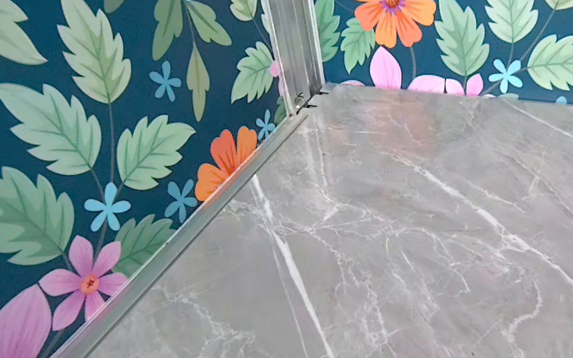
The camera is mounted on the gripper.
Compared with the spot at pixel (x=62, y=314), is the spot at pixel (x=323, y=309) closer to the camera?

yes

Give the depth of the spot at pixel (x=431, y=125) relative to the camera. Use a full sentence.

The range from the camera to the spot at pixel (x=431, y=125) is 38.5 centimetres.

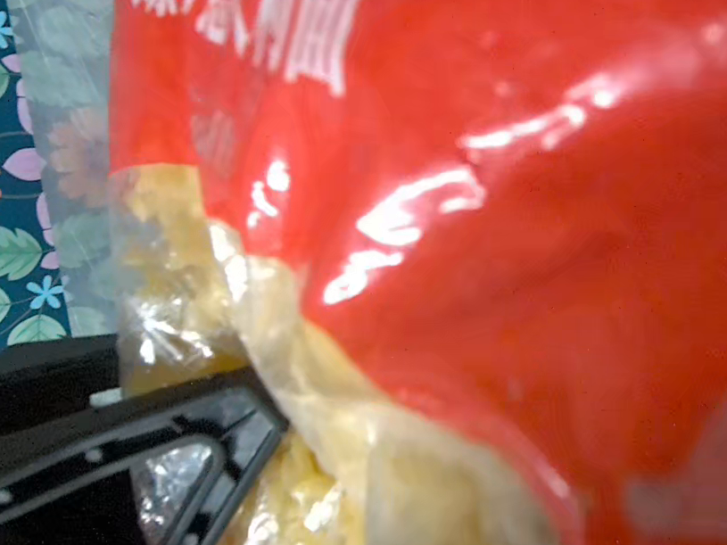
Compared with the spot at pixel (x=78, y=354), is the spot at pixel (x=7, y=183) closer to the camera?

no

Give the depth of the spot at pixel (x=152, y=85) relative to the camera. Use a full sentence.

The range from the camera to the spot at pixel (x=152, y=85) is 10.2 centimetres.

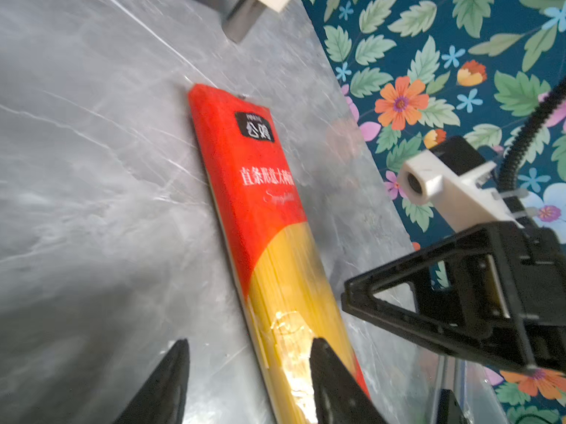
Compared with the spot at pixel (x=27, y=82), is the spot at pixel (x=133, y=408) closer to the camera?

yes

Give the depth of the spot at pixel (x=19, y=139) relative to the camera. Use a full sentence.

The range from the camera to the spot at pixel (x=19, y=139) is 9.9 centimetres.

